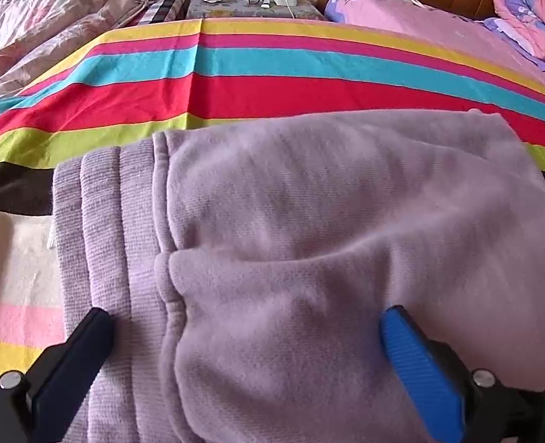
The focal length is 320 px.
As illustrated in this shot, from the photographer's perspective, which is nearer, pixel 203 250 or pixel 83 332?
pixel 83 332

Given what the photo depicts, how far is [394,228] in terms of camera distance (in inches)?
4.82

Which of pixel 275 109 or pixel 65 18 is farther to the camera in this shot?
pixel 65 18

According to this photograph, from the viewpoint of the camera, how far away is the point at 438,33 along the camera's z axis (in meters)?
0.81

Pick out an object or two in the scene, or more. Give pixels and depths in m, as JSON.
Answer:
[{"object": "lilac fleece pants", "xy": [327, 254], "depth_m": 0.108}, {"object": "bedside table", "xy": [249, 4], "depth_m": 0.995}, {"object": "bright striped sheet", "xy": [249, 81], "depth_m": 0.265}, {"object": "floral quilt", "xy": [2, 28], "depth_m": 0.671}]

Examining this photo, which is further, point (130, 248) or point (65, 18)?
point (65, 18)

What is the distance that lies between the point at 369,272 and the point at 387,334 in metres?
0.02

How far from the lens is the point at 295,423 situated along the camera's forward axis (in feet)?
0.26

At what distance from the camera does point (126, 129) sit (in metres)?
0.21

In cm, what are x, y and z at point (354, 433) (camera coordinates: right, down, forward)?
(2.6, 6.4, 8.1)

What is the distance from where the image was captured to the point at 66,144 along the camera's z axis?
0.20 metres

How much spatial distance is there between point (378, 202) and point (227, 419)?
100 millimetres

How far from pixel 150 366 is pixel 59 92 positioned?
0.909ft

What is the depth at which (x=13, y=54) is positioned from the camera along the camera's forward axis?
1.752 feet

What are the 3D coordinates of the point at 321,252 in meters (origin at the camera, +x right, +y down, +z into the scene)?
(0.017, 0.011, 0.111)

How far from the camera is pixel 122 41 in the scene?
30.9 cm

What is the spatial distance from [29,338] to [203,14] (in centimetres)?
111.4

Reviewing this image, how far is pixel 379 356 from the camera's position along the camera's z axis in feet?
0.32
